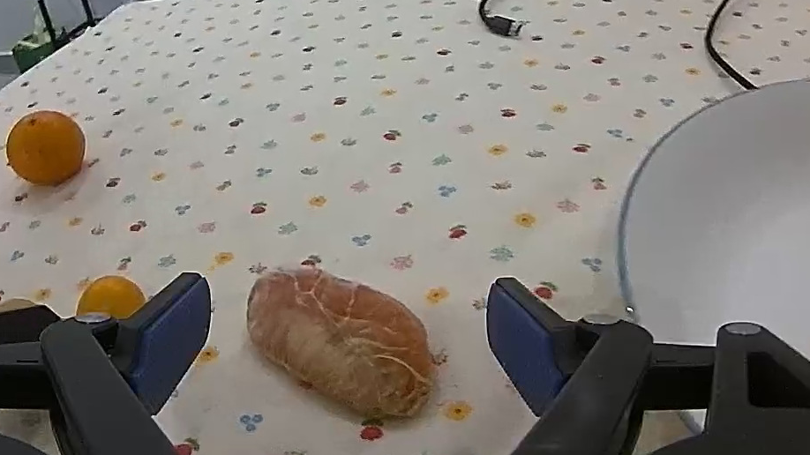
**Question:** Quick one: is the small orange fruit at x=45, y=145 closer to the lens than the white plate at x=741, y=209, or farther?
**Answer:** farther

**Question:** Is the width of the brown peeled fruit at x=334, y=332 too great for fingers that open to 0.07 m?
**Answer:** Nope

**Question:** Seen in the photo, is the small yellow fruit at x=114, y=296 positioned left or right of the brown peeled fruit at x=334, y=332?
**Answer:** left

